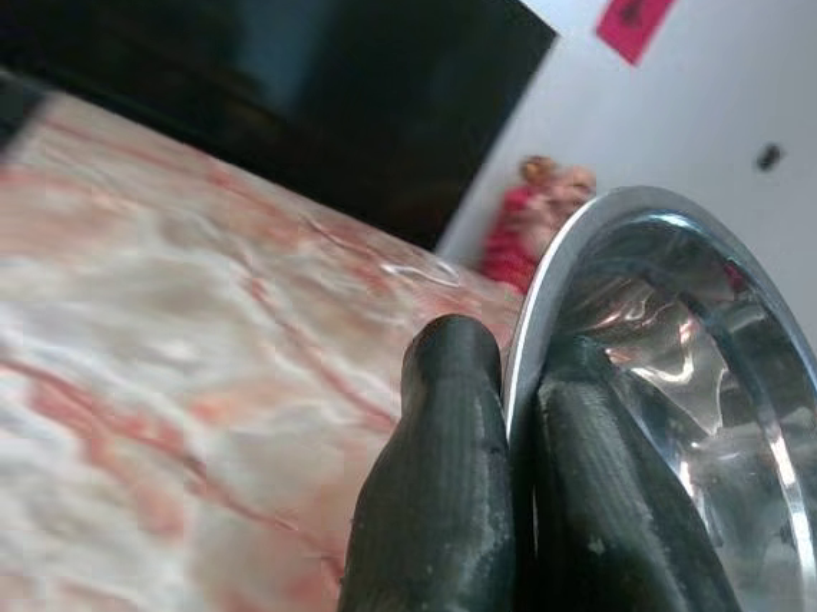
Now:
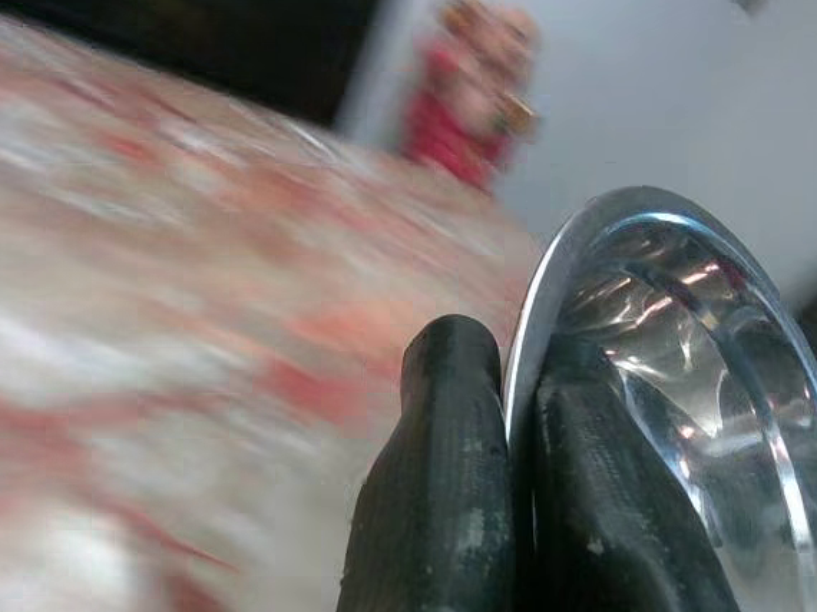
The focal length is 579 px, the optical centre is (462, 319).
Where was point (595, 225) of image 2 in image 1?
on the gripper
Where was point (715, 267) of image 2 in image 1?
on the gripper
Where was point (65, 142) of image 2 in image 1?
[335, 270]
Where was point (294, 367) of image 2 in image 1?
hidden
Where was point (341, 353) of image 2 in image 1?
hidden
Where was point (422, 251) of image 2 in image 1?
hidden
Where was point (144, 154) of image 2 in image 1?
[370, 278]
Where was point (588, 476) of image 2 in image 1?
on the gripper
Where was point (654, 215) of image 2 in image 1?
on the gripper
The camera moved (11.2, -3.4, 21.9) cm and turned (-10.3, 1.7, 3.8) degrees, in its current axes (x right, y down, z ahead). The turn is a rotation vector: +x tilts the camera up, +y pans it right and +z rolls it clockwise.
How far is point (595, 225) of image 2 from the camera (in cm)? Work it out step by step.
In image 1: it moves with the camera, so can't triangulate
Estimated depth ≈ 10.8 cm
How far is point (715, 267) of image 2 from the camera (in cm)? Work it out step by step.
In image 1: it moves with the camera, so can't triangulate
Estimated depth ≈ 15.7 cm
